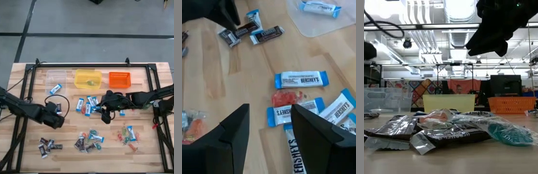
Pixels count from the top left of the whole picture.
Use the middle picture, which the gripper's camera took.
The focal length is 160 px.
What's the biggest dimension of the red sweet at (287, 98)?
Approx. 2.0in
Could you tell me the width of the red sweet at (287, 98)?
Approx. 1.0in
distance from camera to the red sweet at (287, 98)?
Approx. 10.3in
